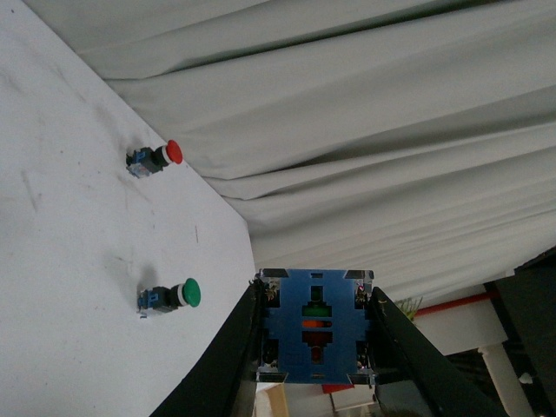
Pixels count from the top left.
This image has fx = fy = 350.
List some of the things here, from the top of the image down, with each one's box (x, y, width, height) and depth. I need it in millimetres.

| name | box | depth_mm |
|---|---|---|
| grey curtain | [26, 0, 530, 298] | 767 |
| green push button | [182, 278, 19, 30] | 436 |

